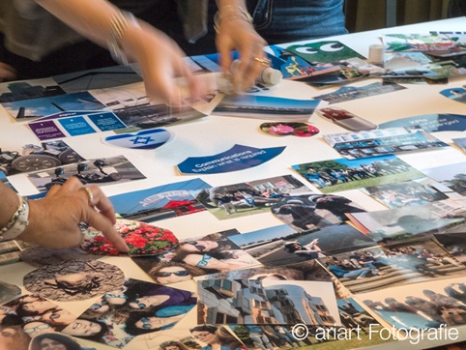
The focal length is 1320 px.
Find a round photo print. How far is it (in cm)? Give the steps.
Location: (74, 279)
Endpoints: (23, 283), (124, 277)
Size in the image = √((124 - 23)² + (283 - 277)²) = 101 px
True size ≈ 12.0 cm
Distance from the camera = focal length · true size / size in the image = 1320 · 12.0 / 101 = 156.8 cm
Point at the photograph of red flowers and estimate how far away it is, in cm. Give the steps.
Location: (132, 239)
Endpoints: (83, 242), (176, 238)
Size in the image = √((176 - 83)² + (242 - 238)²) = 93 px
True size ≈ 11.6 cm
Distance from the camera = focal length · true size / size in the image = 1320 · 11.6 / 93 = 164.6 cm
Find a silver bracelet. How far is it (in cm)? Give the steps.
Location: (118, 34)
Endpoints: (116, 61), (124, 11)
Size in the image = √((124 - 116)² + (61 - 11)²) = 51 px
True size ≈ 6.9 cm
Distance from the camera = focal length · true size / size in the image = 1320 · 6.9 / 51 = 178.6 cm
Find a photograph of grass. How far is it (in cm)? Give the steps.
Location: (356, 172)
Endpoints: (293, 168), (423, 174)
Size in the image = √((423 - 293)² + (174 - 168)²) = 130 px
True size ≈ 18.1 cm
Distance from the camera = focal length · true size / size in the image = 1320 · 18.1 / 130 = 183.8 cm
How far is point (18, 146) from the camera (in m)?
1.924
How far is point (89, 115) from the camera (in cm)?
204.2
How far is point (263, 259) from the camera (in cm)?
159.9
